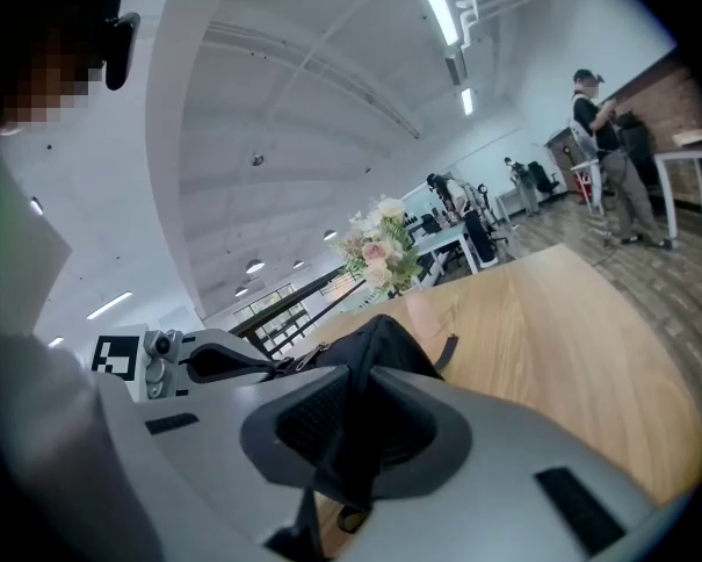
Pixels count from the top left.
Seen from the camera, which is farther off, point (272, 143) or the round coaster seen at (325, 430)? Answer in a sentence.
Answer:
There isn't a round coaster in this view.
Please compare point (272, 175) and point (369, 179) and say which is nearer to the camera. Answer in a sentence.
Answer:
Weighing point (272, 175) against point (369, 179) for camera distance, the nearer is point (272, 175).
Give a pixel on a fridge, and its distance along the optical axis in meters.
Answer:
I'd need a view that shows the fridge, and this one doesn't.
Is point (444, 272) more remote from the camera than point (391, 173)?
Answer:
no
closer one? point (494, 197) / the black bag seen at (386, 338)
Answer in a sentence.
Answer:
In the depth comparison of point (494, 197) and the black bag seen at (386, 338), the closer one is the black bag seen at (386, 338).
